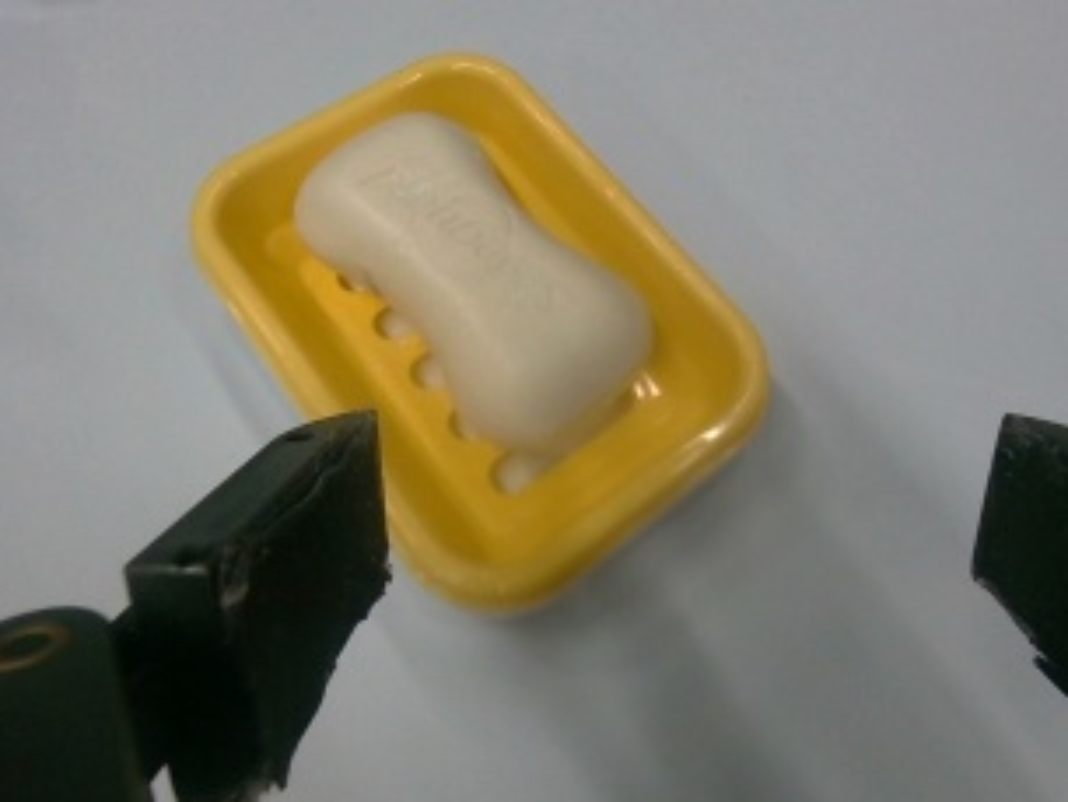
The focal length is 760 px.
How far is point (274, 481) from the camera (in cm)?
7.4
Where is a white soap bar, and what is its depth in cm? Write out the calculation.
Location: (530, 323)
Opposite edges: (340, 147), (605, 412)
Apparent size = sqrt((605 - 340)**2 + (412 - 147)**2) = 375 px
Physical size ~ 8.9 cm
Distance from the camera = focal length * physical size / apparent size = 760 * 8.9 / 375 = 18.0 cm
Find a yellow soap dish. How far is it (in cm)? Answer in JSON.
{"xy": [495, 541], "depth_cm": 17.5}
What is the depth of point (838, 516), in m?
0.201
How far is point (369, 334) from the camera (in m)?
0.196
